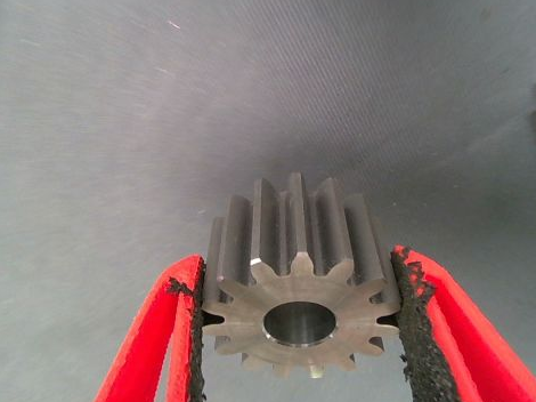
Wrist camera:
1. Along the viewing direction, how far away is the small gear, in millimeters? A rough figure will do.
82 millimeters
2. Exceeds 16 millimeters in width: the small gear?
yes
